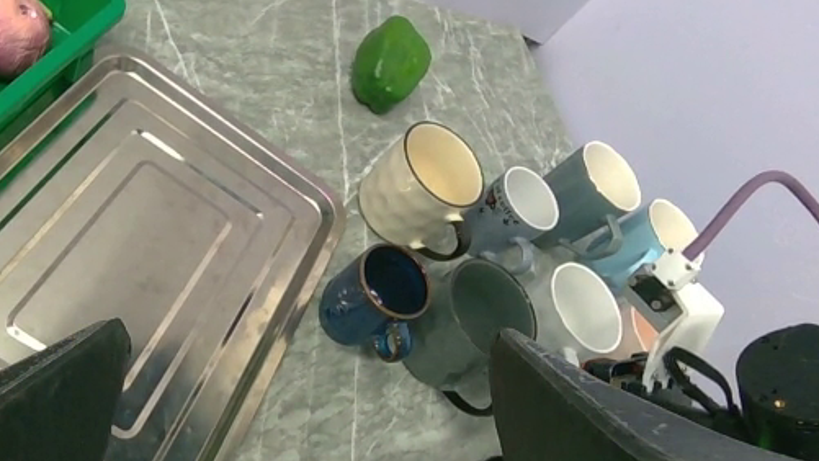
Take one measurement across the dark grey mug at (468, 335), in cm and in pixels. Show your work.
Actual size ≈ 11.6 cm
Opposite edges: (437, 388), (507, 270)
Size in the image = √((507 - 437)² + (388 - 270)²) = 137 px
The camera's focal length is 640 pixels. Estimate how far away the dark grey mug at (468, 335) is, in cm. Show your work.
Depth = focal length × actual size / size in the image = 640 × 11.6 / 137 = 54.2 cm
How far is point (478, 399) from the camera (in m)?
0.567
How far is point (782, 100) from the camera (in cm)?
70.0
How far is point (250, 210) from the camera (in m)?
0.547
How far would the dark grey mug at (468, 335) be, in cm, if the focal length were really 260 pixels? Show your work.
Depth = focal length × actual size / size in the image = 260 × 11.6 / 137 = 22.0 cm
